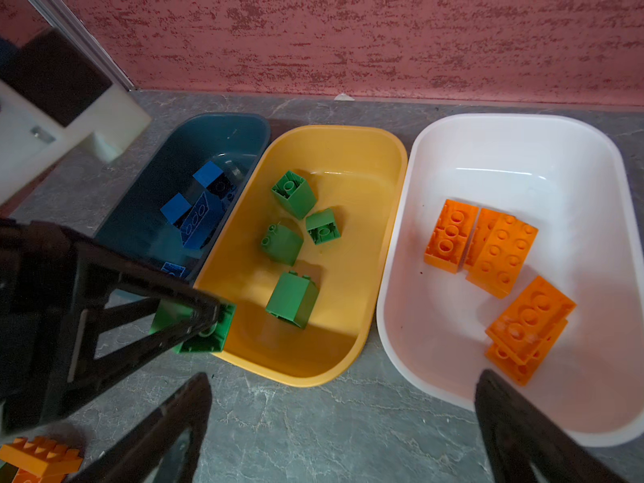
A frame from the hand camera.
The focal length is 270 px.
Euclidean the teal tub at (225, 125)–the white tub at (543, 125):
37.9 cm.
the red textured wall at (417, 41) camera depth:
34.5 cm.
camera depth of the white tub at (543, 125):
23.7 cm.
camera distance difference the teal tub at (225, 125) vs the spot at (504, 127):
13.8 cm.
